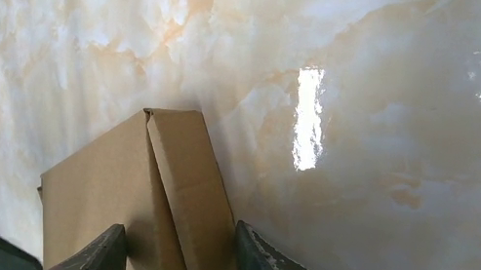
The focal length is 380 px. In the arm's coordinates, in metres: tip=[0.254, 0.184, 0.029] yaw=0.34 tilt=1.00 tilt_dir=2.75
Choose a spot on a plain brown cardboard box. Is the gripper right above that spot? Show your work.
Plain brown cardboard box: at (147, 176)
Going straight down, the gripper lands at: (182, 232)
Offset right in the picture ~ -0.006 m
Offset up in the picture ~ 0.023 m
Picture right, in the arm's axes = (cos(yaw), sin(yaw)) = (cos(0.34), sin(0.34)) = (0.943, 0.333)
Picture up, in the arm's axes = (-sin(yaw), cos(yaw)) = (-0.333, 0.943)
Move = offset right * picture right + offset up * picture up = -0.006 * (0.943, 0.333) + 0.023 * (-0.333, 0.943) = (-0.013, 0.020) m
Target = tip + move = (0.254, 0.184) + (-0.013, 0.020) = (0.241, 0.204) m
Length of the move = sqrt((-0.013)**2 + 0.020**2) = 0.024 m
Lined up (within 0.02 m)? 0.024 >= 0.02, so no
